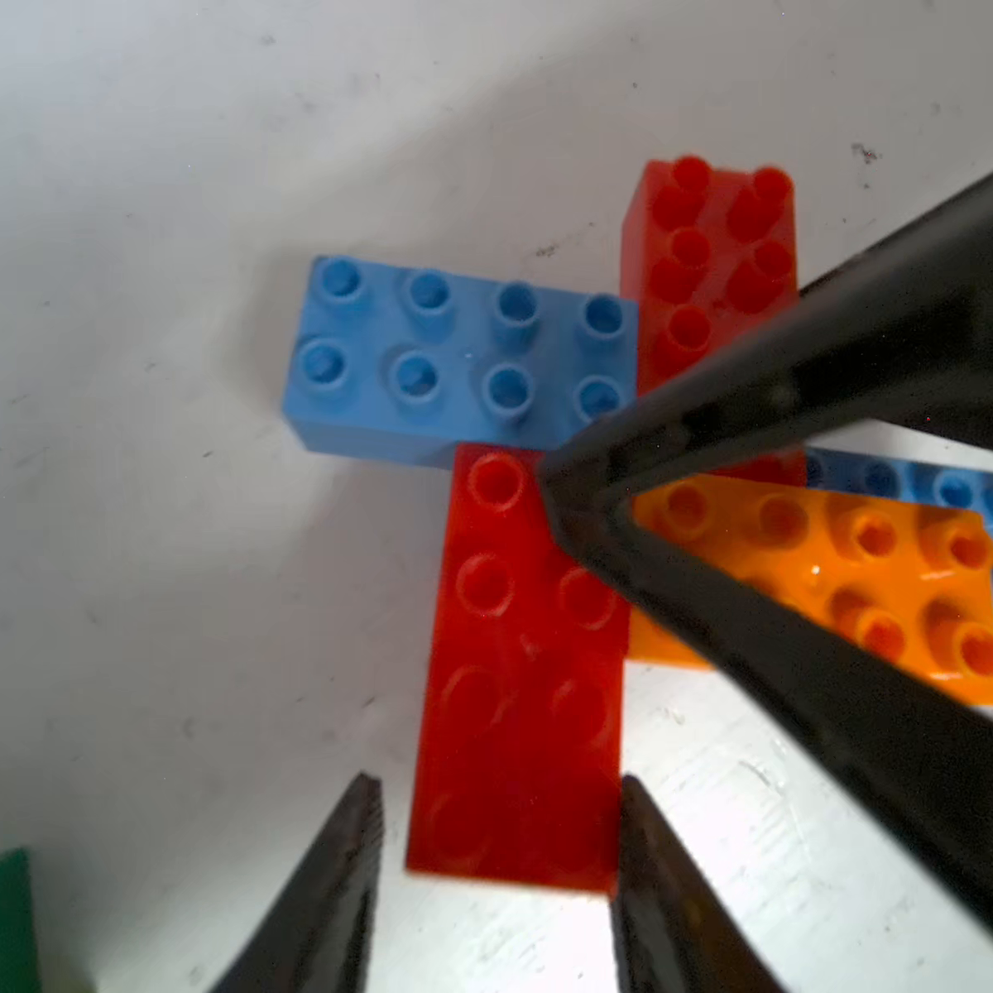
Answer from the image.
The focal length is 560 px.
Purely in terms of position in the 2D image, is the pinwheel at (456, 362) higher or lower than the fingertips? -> Higher
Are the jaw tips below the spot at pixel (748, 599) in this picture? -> Yes
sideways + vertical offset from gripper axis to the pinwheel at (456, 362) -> Left: 0.6 centimeters; up: 5.9 centimeters
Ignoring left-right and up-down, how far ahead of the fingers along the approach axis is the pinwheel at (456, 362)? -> 4.3 centimeters
